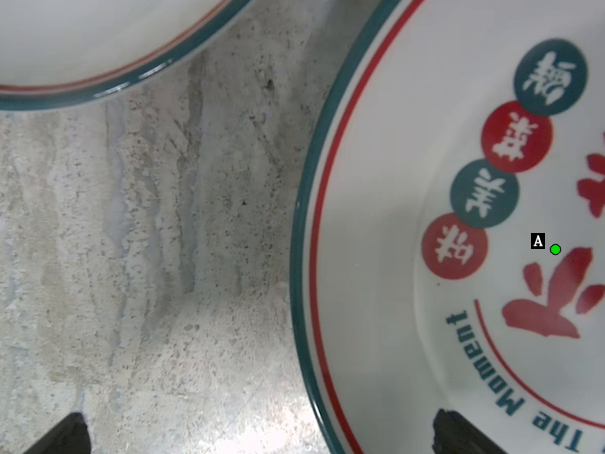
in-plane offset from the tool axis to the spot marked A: 3.4 inches to the right / 1.5 inches up.
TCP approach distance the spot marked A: 1.0 inches.
